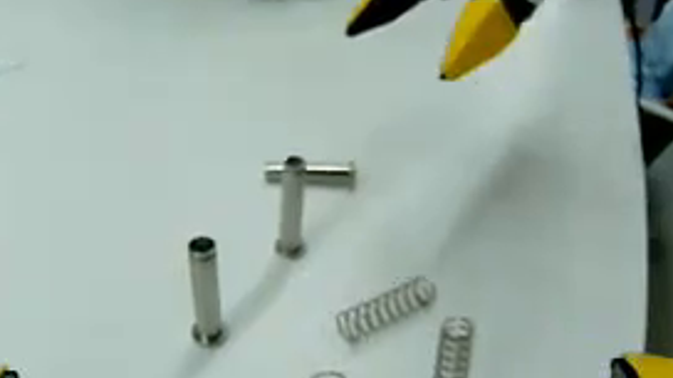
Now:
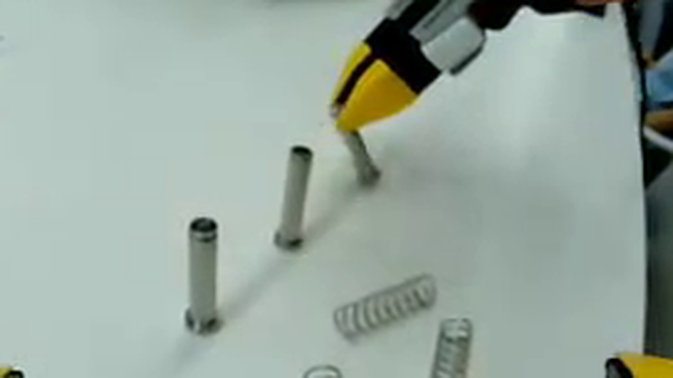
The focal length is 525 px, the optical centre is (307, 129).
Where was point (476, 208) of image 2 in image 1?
[474, 202]
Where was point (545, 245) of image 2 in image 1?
[545, 236]
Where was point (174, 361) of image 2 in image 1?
[181, 374]
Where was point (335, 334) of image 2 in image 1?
[337, 339]
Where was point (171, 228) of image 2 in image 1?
[174, 243]
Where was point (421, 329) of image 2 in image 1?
[423, 330]
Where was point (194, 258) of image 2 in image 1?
[195, 276]
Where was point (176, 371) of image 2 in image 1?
out of view
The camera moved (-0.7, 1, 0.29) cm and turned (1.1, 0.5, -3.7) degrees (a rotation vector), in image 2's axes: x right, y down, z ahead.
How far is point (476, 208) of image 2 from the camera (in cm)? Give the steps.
Match in image 1: (474, 202)
Lens distortion: too large to triangulate
Estimated depth ≈ 34.1 cm
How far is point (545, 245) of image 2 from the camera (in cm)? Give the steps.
Match in image 1: (545, 236)
Lens distortion: too large to triangulate
Estimated depth ≈ 31.3 cm
